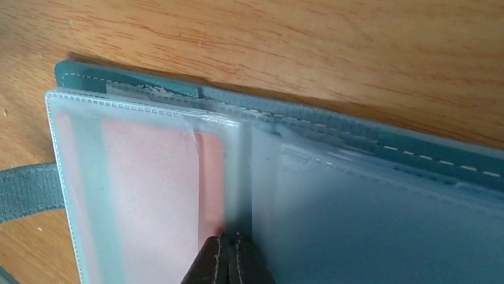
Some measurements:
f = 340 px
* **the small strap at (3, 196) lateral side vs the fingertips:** left
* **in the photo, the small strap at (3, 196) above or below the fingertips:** above
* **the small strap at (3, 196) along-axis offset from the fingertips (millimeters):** 29
